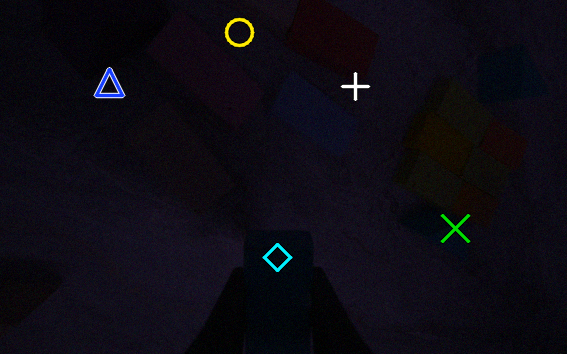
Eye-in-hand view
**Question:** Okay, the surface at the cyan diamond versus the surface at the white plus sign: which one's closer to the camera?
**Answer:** The surface at the cyan diamond.

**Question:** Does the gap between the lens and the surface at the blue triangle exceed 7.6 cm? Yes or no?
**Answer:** Yes.

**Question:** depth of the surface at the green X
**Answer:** 16.1 cm.

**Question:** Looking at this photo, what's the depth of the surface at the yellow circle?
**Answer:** 12.8 cm.

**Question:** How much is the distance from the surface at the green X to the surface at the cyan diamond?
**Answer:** 16.3 cm.

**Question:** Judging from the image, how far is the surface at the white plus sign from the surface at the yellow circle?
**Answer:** 9.2 cm.

